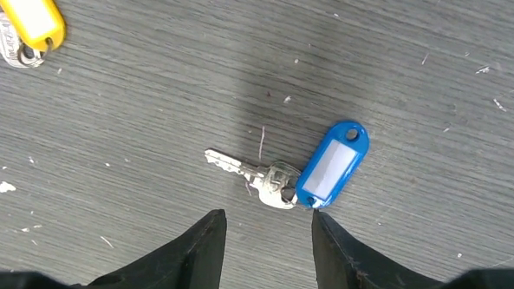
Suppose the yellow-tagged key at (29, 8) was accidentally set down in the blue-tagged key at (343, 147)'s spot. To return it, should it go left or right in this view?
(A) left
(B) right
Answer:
A
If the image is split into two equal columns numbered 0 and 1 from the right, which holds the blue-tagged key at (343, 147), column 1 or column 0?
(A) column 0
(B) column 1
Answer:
A
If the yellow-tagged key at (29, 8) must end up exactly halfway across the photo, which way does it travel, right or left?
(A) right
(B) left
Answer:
A
